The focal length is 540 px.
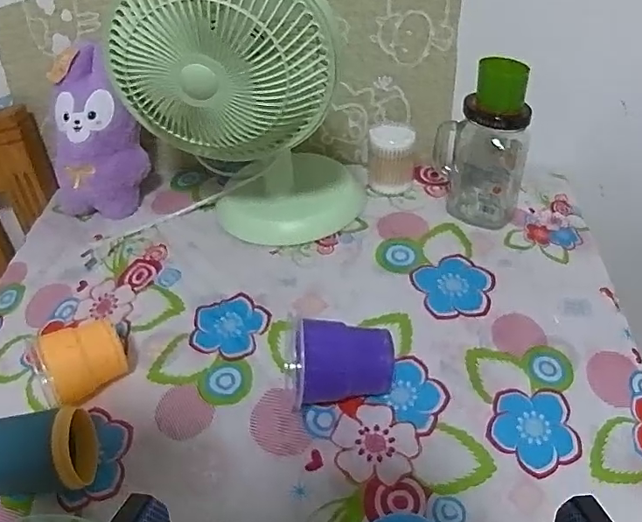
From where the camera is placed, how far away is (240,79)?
421 millimetres

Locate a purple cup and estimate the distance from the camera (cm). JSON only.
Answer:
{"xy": [344, 359], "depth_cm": 39.6}

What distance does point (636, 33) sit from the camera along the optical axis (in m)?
0.553

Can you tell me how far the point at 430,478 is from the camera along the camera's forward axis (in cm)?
37.2

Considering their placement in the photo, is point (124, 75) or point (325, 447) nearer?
point (325, 447)

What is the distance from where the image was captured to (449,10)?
576mm

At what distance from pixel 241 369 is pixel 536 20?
1.697 feet

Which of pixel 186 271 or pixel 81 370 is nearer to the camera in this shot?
pixel 81 370

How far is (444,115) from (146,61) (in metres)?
0.389

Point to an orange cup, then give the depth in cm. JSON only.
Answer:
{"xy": [79, 356], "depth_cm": 41.9}

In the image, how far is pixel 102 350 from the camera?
43.4cm

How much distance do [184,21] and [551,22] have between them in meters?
0.429

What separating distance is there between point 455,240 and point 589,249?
0.528 ft

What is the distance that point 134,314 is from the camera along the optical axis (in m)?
0.528

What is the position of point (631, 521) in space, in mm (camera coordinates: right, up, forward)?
(237, -190, 324)

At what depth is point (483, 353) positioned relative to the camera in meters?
0.461

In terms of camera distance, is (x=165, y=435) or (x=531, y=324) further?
(x=531, y=324)

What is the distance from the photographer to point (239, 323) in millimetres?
504

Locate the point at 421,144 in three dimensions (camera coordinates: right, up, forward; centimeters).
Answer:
(12.9, 15.6, 69.5)
